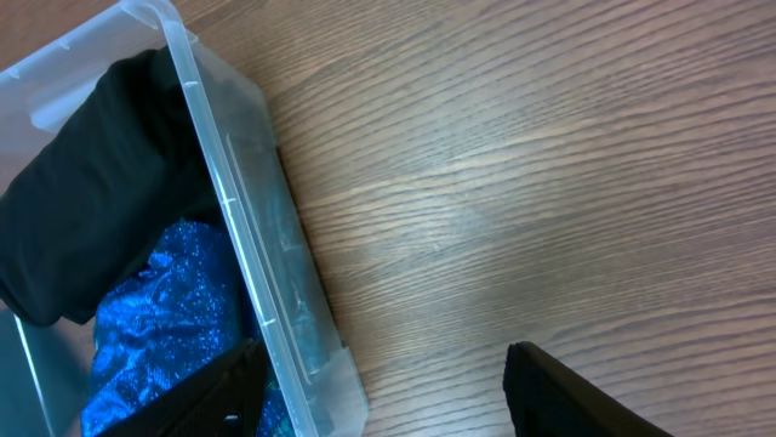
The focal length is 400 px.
1. what's the side-to-side gap from the fingers to the black cloth at (114, 181)
(in mm) Roughly is fine. Spell it out.
One hundred eighty millimetres left
2. To center the gripper on the blue garment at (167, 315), go left or right?
Left
3. Given the gripper's current pointing direction, how far ahead of the fingertips is the blue garment in mm? Roughly is fine. Spell it out.
One hundred fifty-two millimetres
4. Tell me how much farther the gripper must advance to line up with the black cloth at (114, 181). (in mm) Roughly is fine. Spell it out.
One hundred seventy-two millimetres
